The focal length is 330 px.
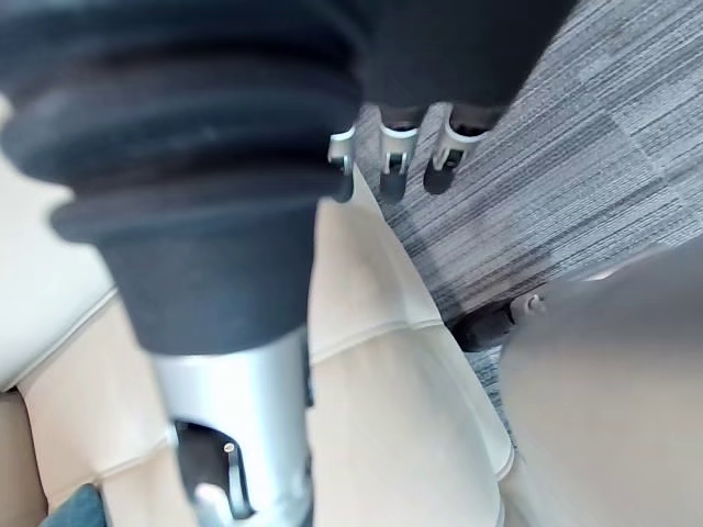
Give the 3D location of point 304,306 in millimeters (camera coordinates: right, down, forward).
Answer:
(-8, 6, 64)

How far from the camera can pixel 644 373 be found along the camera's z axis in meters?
0.135

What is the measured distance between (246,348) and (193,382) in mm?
12

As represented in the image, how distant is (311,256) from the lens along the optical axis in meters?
0.063

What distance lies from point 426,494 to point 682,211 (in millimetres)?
492

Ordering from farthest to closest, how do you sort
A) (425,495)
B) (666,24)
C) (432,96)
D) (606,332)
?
(666,24), (425,495), (606,332), (432,96)

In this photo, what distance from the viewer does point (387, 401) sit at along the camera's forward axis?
239mm

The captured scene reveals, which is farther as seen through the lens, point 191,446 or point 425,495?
point 425,495

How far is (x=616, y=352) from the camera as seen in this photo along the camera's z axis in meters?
0.146

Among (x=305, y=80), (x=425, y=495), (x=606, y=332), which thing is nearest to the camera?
(x=305, y=80)

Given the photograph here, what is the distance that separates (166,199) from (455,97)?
2.79 inches

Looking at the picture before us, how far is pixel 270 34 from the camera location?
46 millimetres

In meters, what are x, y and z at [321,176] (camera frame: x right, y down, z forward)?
(-0.004, -0.017, 0.057)

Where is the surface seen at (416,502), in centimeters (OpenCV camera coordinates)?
(4.8, 14.8, 21.6)

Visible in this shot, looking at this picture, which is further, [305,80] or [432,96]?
[432,96]

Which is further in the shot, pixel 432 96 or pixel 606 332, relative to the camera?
pixel 606 332

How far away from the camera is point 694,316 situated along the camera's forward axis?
4.96 inches

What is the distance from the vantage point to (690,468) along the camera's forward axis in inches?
4.63

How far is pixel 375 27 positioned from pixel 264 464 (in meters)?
0.081

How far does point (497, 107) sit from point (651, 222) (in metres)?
0.511

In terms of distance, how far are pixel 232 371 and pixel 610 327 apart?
144 millimetres

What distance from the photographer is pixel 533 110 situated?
0.497 meters

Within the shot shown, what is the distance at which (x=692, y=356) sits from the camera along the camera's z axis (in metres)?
0.122
